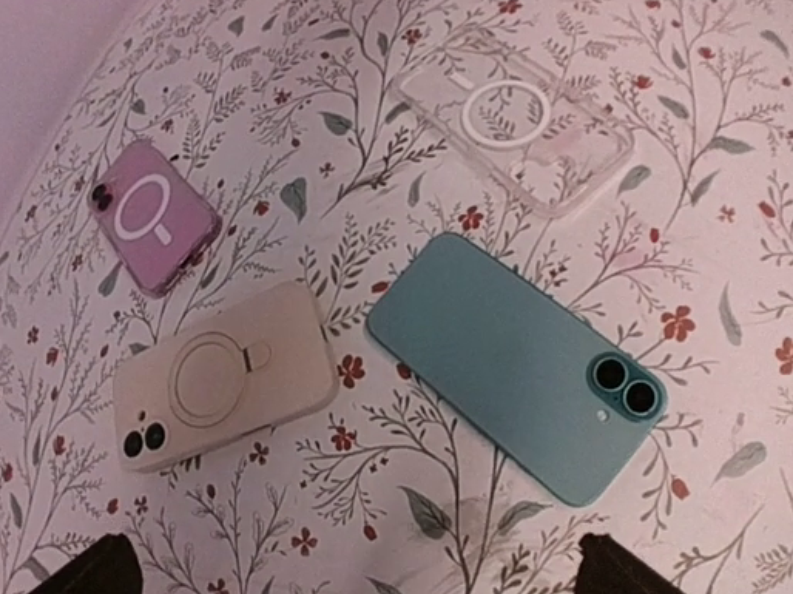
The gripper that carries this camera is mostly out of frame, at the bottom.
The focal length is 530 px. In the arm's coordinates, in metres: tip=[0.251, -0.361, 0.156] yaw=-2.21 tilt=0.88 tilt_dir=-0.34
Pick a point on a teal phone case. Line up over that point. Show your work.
Teal phone case: at (503, 352)
Where the gripper would land: (469, 531)
Gap right in the image ≈ 0.022 m
Gap up in the image ≈ 0.083 m
Image right, in the arm's axes = (cos(yaw), sin(yaw)) = (cos(-2.21), sin(-2.21)) = (-0.597, -0.803)
Image up, in the arm's axes = (-sin(yaw), cos(yaw)) = (0.803, -0.597)
Move = gap right * image right + gap up * image up = 0.022 * (-0.597, -0.803) + 0.083 * (0.803, -0.597) = (0.054, -0.067) m
New position = tip + move = (0.251, -0.361) + (0.054, -0.067) = (0.305, -0.428) m
Length of the move = sqrt(0.054^2 + (-0.067)^2) = 0.086 m
Lined up to begin with (within 0.02 m)? 0.086 >= 0.02, so no
